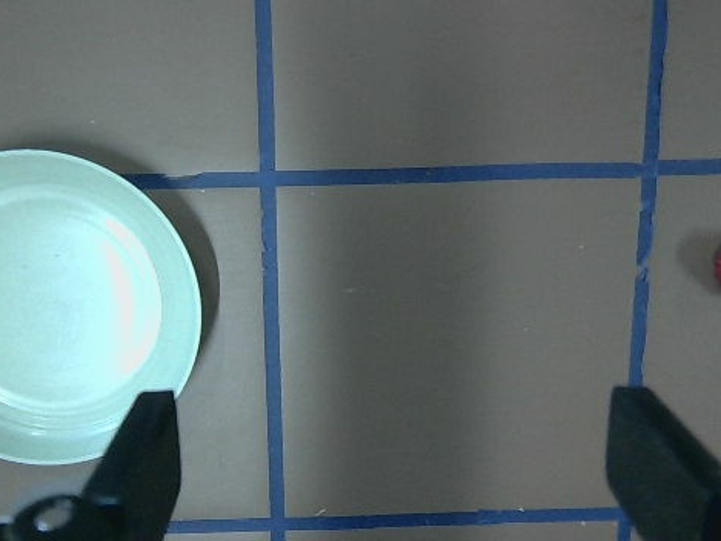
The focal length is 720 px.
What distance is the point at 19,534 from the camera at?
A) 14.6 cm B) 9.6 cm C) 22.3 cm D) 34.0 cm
B)
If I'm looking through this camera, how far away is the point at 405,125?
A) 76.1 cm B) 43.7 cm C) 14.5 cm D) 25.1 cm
B)
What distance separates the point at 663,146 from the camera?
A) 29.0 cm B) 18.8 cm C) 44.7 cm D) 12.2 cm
C)
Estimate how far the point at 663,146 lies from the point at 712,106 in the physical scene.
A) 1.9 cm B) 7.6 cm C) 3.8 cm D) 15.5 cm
C)
